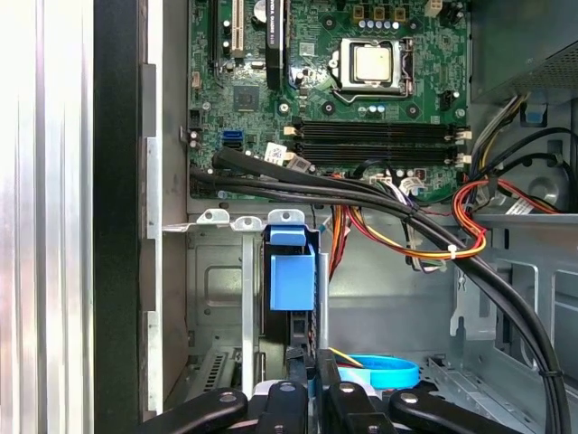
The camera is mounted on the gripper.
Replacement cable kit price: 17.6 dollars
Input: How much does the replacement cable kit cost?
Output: 17.6 dollars
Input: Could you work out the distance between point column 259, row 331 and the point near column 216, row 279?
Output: 15.5 centimetres
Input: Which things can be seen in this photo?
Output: A green circuit board, bundles of black and coloured cables, a metal case, bright blue parts and a black gripper are in view.
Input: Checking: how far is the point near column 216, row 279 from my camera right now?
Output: 32.1 centimetres
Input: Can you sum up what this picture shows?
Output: It shows a black gripper reaching into an open metal computer case that holds a motherboard, cables and blue plastic parts.
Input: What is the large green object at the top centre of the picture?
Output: A computer motherboard
